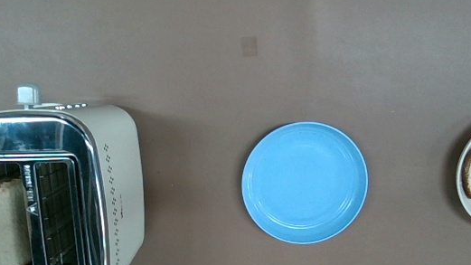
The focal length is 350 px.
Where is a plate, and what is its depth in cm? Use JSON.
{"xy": [304, 184], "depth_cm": 56.5}
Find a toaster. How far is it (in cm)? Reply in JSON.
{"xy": [72, 155], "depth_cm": 37.4}
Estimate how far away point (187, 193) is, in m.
0.573
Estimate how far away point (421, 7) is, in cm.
52.6
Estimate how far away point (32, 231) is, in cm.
39.0
